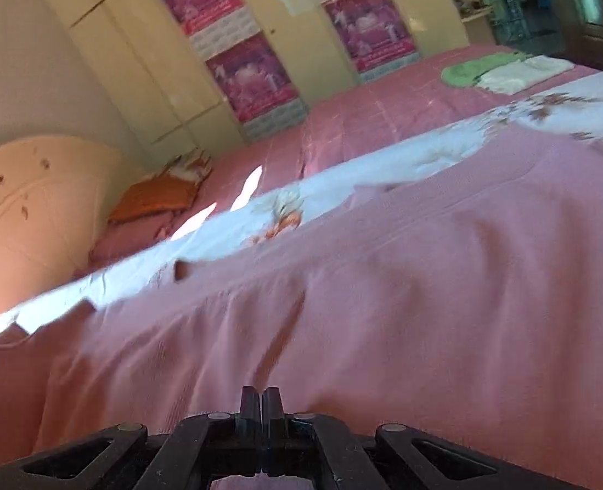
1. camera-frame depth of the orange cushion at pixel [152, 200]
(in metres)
1.64
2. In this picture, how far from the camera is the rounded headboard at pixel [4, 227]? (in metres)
1.18
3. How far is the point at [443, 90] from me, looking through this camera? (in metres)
1.23
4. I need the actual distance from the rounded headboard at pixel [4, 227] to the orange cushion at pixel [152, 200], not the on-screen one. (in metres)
0.63
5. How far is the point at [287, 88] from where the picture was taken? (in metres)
2.27
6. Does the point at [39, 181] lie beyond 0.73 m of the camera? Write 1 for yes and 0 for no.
1
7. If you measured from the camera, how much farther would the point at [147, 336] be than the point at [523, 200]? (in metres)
0.05
